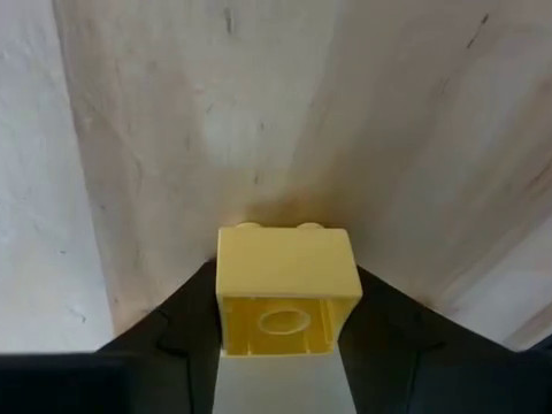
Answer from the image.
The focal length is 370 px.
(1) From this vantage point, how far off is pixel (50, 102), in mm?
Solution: about 68 millimetres
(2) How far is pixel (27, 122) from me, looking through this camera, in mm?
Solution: about 70 millimetres
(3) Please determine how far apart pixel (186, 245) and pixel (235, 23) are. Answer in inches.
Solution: about 2.4 inches
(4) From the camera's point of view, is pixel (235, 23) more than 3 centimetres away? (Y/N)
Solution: Y
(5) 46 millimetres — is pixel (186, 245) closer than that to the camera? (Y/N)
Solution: N
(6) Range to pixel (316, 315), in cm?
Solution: about 9.1 centimetres
